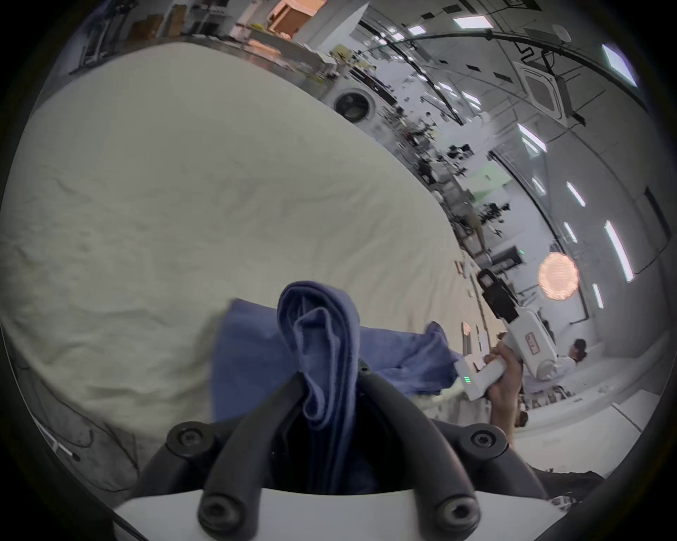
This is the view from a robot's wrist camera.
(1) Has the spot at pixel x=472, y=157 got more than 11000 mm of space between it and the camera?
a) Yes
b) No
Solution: b) No
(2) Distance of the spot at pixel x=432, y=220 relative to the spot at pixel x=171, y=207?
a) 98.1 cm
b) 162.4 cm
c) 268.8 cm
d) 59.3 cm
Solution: a) 98.1 cm
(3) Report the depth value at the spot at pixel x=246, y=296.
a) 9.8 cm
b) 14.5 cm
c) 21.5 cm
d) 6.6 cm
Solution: c) 21.5 cm
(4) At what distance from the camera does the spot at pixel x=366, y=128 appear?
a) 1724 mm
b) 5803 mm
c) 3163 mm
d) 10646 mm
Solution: a) 1724 mm
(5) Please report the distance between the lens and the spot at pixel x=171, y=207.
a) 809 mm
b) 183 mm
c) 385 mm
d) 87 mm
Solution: b) 183 mm
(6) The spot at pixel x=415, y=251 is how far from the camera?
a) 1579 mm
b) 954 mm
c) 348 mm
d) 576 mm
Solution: d) 576 mm
